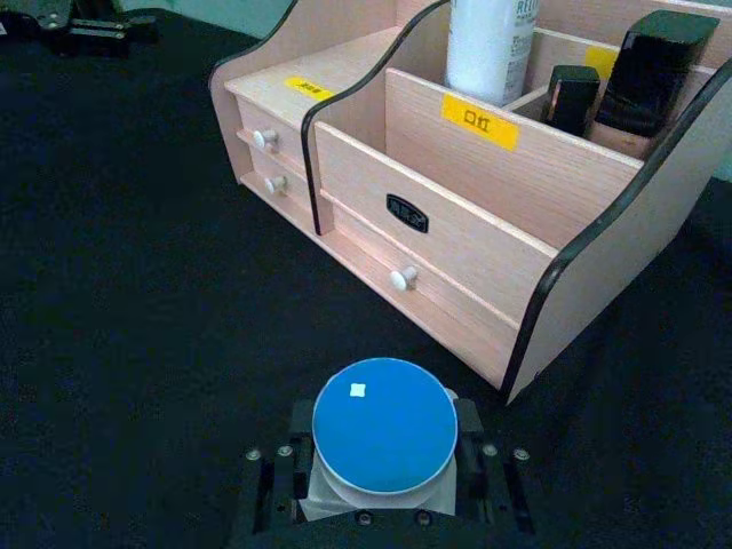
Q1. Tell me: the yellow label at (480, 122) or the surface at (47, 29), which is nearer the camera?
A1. yellow label at (480, 122)

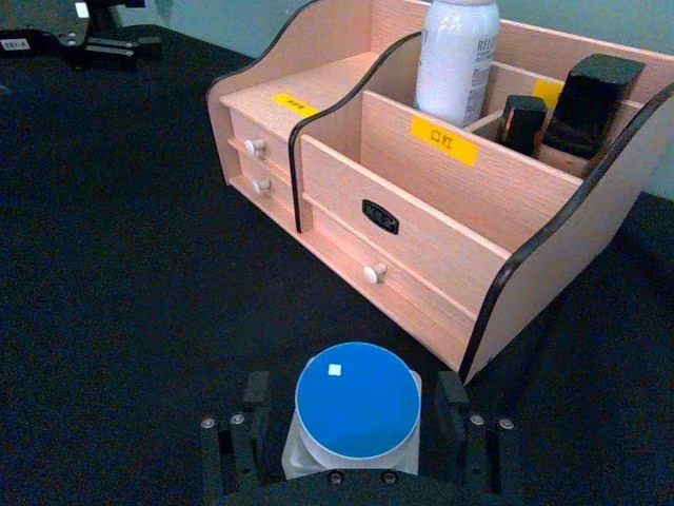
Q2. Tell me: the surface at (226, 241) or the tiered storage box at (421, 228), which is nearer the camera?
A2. tiered storage box at (421, 228)

